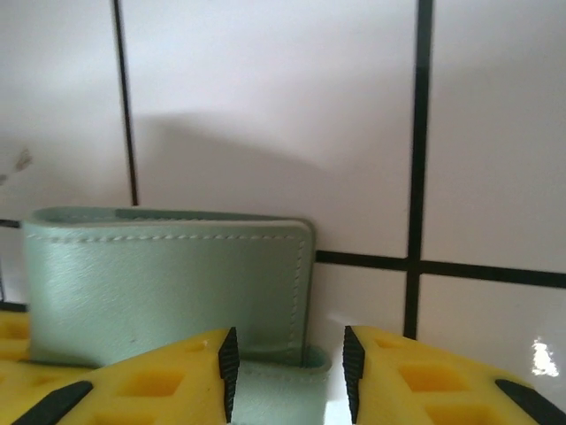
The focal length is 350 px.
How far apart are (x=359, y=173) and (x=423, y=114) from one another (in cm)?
2.2

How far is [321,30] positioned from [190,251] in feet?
0.228

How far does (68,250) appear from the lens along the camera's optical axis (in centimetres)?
8.8

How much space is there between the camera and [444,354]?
0.233ft

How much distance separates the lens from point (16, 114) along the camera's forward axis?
0.495ft

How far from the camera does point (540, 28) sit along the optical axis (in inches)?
2.97

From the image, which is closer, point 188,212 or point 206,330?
point 206,330

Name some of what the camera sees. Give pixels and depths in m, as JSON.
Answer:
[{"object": "flat sage grey-green card holder", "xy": [168, 283], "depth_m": 0.096}]

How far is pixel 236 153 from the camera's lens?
0.364 feet

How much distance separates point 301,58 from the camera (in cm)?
9.7

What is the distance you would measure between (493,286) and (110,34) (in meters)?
0.145

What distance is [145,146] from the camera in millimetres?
125

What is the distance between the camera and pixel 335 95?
0.313ft

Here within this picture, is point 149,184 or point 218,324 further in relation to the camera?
point 149,184

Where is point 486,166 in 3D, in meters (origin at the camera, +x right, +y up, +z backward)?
(0.050, 0.012, -0.084)

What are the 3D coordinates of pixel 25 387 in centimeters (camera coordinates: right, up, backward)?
(-6.4, -4.3, -8.6)
